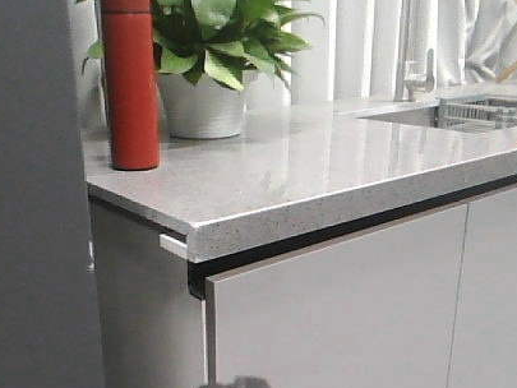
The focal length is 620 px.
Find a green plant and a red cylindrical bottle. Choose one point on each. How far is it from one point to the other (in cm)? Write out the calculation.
Green plant: at (222, 10), depth ≈ 93.8 cm
Red cylindrical bottle: at (125, 7), depth ≈ 77.3 cm
Difference across the image ≈ 13.0 cm
Depth difference = 93.8 − 77.3 = 16.5 cm
Straight-line distance = √(difference across the image² + depth difference²) = √(13.0² + 16.5²) = 21.0 cm
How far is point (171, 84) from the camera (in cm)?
108.6
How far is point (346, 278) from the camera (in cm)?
80.0
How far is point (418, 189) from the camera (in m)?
0.85
